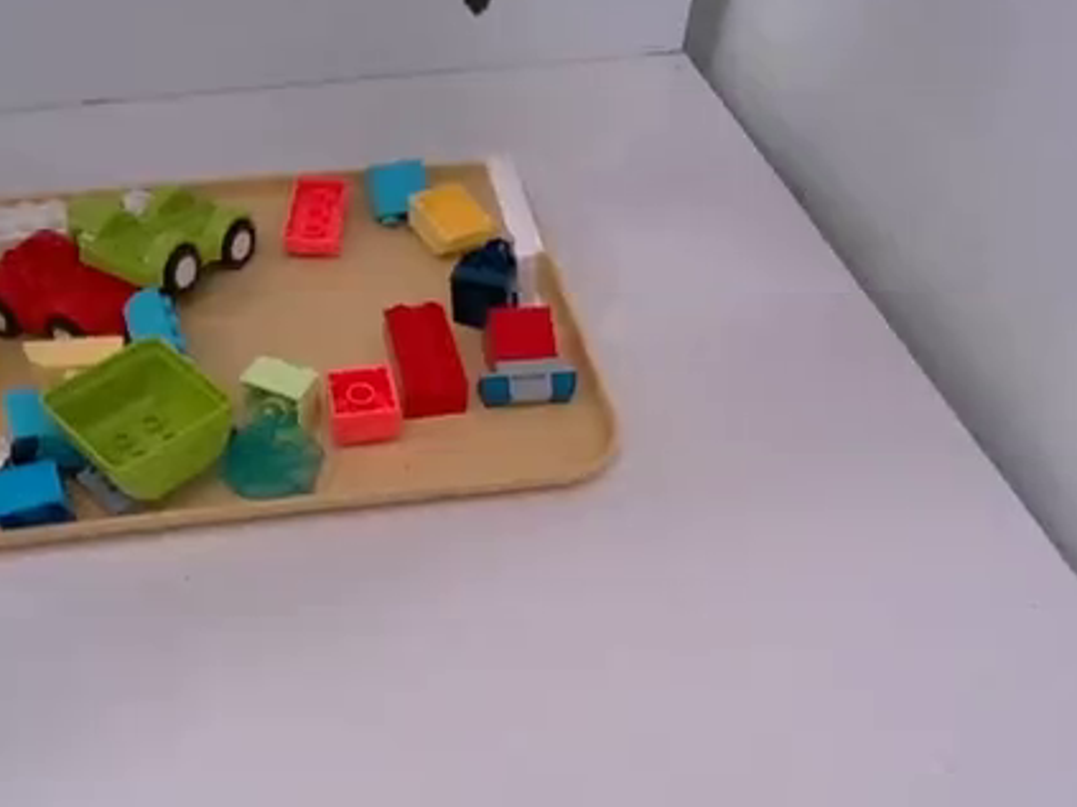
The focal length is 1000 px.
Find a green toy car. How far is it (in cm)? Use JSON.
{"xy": [143, 240], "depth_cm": 52.9}
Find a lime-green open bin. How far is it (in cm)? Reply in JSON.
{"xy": [138, 416], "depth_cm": 47.0}
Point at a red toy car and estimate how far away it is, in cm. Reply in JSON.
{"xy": [57, 288], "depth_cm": 51.4}
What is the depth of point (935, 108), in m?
0.537
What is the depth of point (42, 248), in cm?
53.3
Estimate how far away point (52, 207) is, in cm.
58.8
